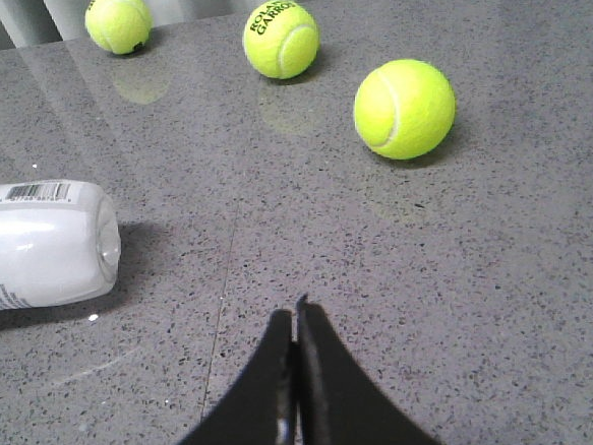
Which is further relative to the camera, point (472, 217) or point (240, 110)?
point (240, 110)

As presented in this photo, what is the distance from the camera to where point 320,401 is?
7.7 cm

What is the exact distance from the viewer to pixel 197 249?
1.080 ft

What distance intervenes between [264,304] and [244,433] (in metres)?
0.222

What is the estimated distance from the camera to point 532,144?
349mm

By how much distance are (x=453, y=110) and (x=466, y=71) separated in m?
0.114

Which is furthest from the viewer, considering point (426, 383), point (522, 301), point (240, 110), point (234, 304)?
point (240, 110)

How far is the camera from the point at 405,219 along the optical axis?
0.318m

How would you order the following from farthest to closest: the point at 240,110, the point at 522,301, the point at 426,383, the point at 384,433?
1. the point at 240,110
2. the point at 522,301
3. the point at 426,383
4. the point at 384,433

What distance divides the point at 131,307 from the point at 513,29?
0.407 m

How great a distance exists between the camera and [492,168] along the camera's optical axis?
33.8 centimetres

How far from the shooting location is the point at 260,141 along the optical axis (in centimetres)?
40.1

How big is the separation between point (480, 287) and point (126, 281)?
21.2 centimetres

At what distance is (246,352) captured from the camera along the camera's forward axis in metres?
0.270

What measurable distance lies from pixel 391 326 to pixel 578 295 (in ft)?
0.318

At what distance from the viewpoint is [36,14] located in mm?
632

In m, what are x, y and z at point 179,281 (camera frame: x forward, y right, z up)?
(0.312, -0.073, -0.037)

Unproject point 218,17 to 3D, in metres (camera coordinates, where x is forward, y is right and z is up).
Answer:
(0.590, -0.093, 0.244)

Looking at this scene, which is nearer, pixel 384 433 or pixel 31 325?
pixel 384 433

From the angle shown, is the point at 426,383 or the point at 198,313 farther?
the point at 198,313

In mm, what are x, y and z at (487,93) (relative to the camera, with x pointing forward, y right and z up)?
(399, 151, 102)

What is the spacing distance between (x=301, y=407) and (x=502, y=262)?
22.0 centimetres

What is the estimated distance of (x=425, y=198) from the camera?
12.92 inches
